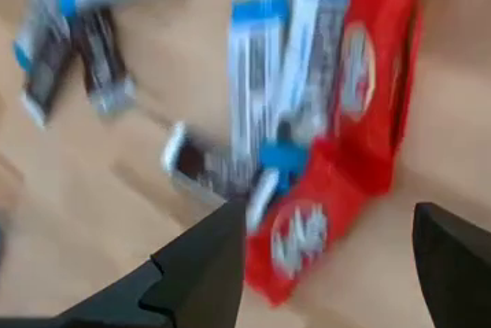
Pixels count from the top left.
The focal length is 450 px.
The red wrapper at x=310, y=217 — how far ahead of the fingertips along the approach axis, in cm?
7.2 cm
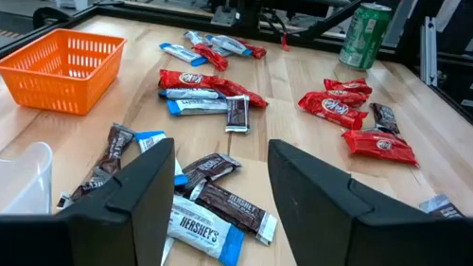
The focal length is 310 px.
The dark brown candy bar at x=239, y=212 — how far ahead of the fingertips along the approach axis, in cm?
11.7 cm
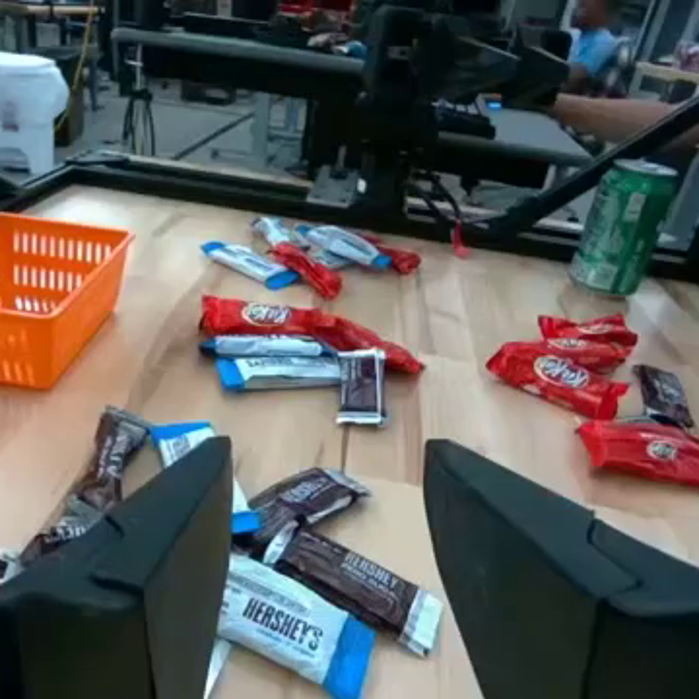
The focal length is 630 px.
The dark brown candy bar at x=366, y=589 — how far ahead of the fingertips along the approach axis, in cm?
11.7 cm
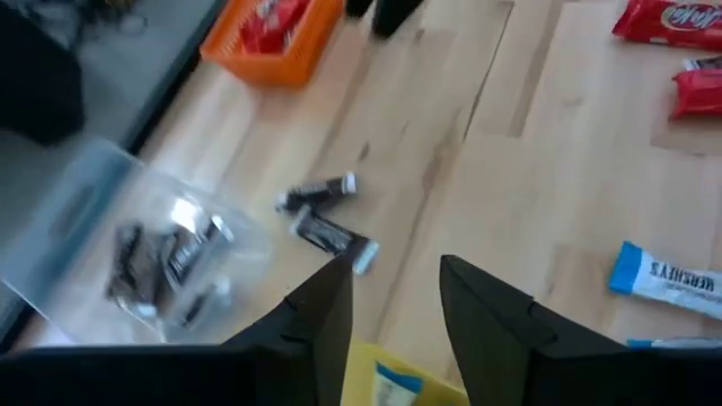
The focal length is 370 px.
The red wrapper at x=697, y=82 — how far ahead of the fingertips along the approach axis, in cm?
17.7 cm
